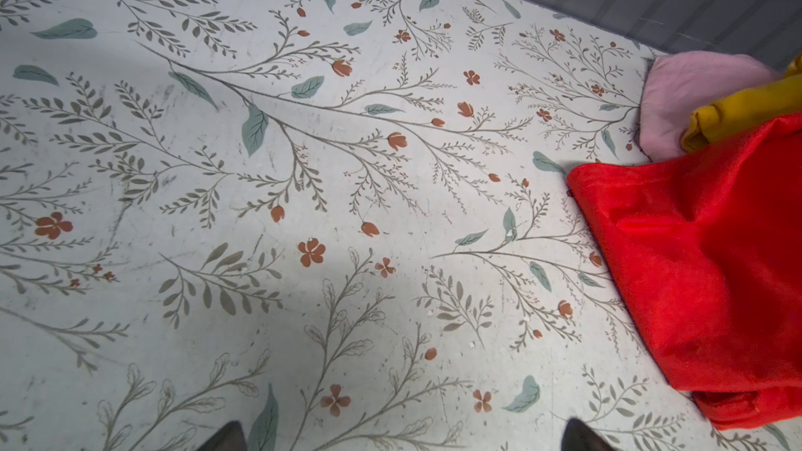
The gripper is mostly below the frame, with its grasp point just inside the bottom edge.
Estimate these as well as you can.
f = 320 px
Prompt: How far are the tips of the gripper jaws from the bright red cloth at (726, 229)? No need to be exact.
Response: about 0.29 meters

